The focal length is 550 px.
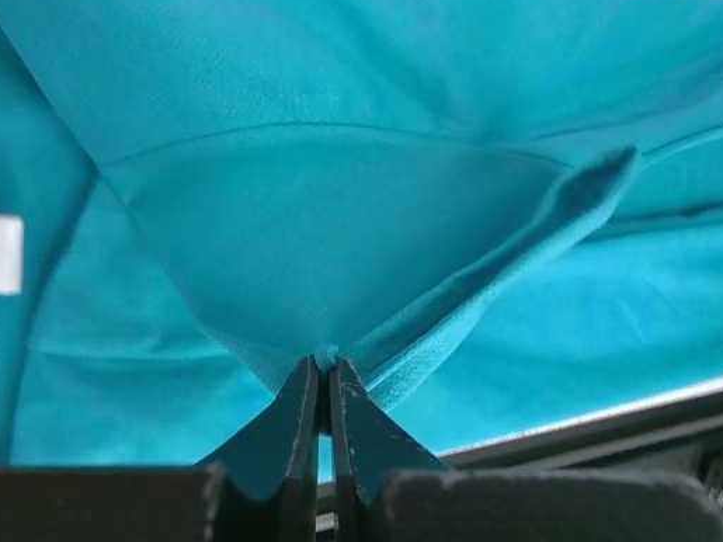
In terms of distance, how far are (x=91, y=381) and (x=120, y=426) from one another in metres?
0.020

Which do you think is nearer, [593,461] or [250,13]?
[250,13]

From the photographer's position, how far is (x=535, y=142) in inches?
10.13

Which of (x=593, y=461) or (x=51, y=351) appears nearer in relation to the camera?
(x=51, y=351)

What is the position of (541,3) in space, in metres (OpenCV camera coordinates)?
(0.074, -0.110, 0.237)

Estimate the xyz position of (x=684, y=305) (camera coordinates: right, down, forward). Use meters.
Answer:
(0.198, 0.022, 0.346)

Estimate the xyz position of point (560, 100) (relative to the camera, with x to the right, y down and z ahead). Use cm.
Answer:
(9.1, -7.8, 26.1)

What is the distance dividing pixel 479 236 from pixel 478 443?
127mm

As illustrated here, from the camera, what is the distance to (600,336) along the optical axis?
12.60 inches

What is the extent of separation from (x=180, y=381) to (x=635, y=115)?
247mm

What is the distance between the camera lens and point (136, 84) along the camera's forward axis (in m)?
0.172

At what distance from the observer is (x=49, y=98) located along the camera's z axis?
0.166 m

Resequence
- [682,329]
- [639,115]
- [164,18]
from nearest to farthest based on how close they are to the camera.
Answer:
[164,18]
[639,115]
[682,329]

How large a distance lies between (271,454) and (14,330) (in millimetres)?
145

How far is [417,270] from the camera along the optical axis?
22.1cm

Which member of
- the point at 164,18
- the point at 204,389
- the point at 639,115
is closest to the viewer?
the point at 164,18

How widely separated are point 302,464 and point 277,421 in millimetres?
19

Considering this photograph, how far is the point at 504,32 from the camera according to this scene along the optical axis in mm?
235

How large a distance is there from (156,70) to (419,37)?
101 millimetres

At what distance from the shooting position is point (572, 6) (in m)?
0.245

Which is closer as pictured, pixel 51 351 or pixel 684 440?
pixel 51 351

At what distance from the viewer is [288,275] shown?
0.201 m

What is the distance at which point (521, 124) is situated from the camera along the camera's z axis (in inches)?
10.03
